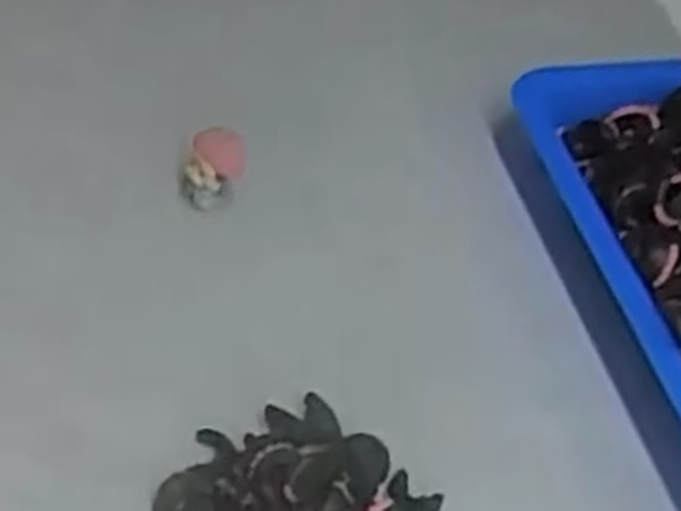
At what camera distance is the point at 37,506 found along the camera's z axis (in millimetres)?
298

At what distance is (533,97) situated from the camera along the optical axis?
41.2cm

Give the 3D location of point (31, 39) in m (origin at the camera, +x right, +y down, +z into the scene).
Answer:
(-0.215, -0.150, 0.711)

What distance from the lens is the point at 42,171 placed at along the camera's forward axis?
0.82m

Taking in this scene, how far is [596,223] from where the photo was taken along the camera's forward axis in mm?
370

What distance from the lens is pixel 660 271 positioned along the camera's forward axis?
0.35m

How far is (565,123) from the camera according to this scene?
413mm

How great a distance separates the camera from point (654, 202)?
1.181ft

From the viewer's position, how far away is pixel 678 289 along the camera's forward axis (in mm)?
351

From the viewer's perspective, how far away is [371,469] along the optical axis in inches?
12.46
